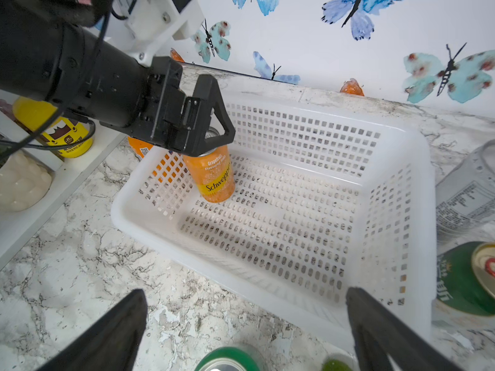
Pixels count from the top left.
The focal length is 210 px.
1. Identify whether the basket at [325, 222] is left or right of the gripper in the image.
Right
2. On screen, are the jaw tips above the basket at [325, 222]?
No
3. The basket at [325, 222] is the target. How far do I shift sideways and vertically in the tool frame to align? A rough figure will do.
Right 13 cm; down 11 cm
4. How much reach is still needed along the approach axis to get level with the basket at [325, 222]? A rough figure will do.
21 cm
